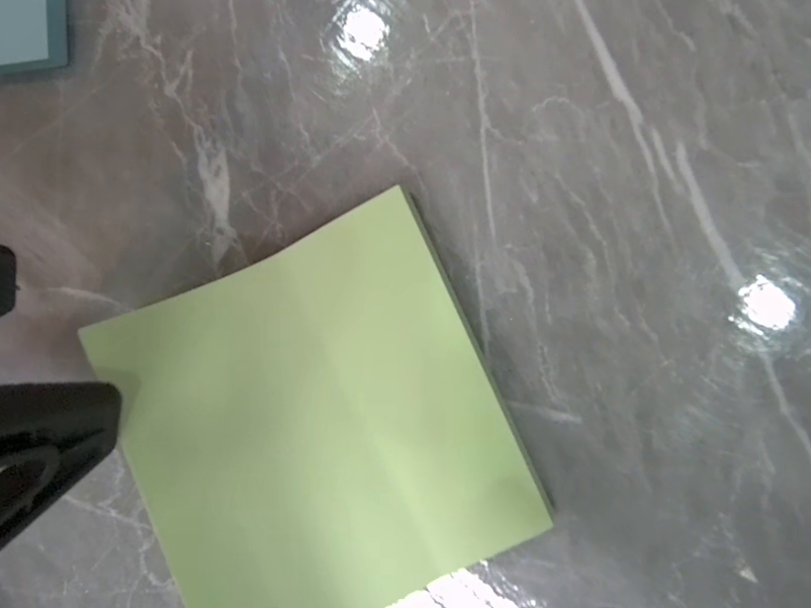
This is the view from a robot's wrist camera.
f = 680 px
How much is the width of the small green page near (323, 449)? Roughly 82 mm.
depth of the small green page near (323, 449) Roughly 149 mm.
